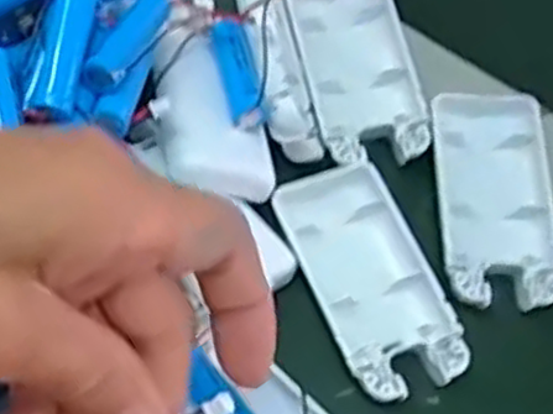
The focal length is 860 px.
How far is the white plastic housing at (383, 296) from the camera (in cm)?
33.6
